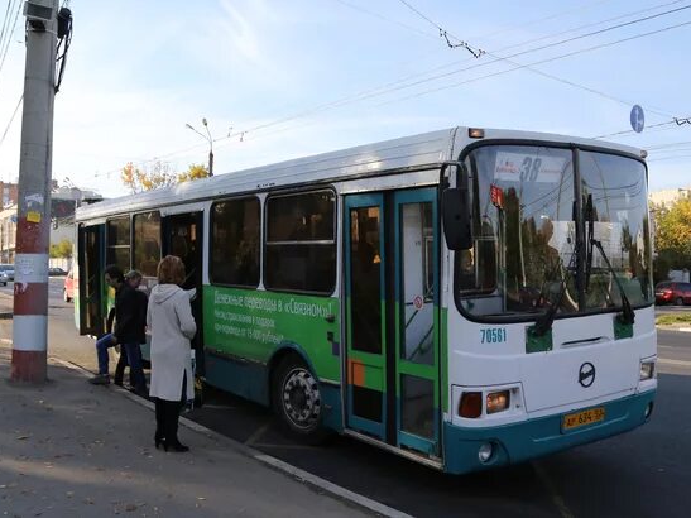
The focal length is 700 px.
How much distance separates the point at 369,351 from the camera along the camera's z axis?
19.0ft

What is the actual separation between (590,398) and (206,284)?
14.9ft

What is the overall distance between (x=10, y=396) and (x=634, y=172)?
7061 mm

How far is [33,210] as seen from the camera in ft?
28.6

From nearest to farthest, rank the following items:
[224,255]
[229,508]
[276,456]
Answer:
[229,508] → [276,456] → [224,255]

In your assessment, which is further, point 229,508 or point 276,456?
point 276,456

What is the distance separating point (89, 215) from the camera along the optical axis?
452 inches

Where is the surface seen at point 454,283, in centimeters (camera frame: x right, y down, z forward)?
(76, 17, 495)

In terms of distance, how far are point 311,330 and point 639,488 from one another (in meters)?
3.03

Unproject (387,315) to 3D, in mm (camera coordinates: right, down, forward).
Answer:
(331, 448, 5586)

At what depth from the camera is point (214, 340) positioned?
8.12 metres

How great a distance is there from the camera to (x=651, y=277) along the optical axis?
20.5 feet

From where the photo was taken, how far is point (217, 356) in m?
8.02

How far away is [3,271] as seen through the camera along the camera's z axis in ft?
168

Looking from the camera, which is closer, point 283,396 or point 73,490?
point 73,490

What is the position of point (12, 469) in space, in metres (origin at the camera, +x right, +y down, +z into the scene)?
(-2.62, 1.65, 5.41)

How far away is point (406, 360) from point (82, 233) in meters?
8.14

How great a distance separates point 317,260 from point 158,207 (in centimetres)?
368

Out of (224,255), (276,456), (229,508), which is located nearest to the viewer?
(229,508)

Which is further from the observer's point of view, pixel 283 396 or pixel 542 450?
pixel 283 396

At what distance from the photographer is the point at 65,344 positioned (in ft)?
46.7

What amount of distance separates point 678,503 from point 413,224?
2926 mm

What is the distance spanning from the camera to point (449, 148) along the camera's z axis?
5.08 metres
